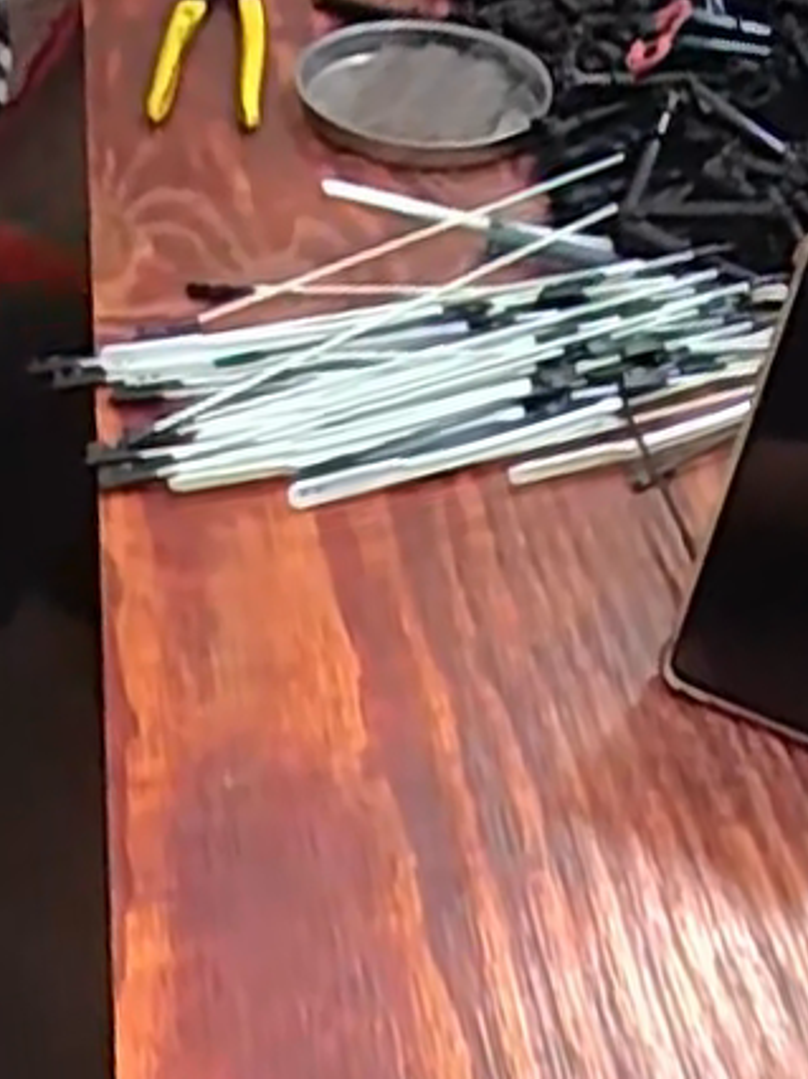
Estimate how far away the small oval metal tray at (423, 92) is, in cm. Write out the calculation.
Edges: (296, 92), (553, 92)
Physical span ≈ 13.9 cm
Span in the image = 553 - 296 = 257 px
Focal length ≈ 1580 px
Depth = focal length · physical span / span in the image = 1580 · 13.9 / 257 = 85.5 cm
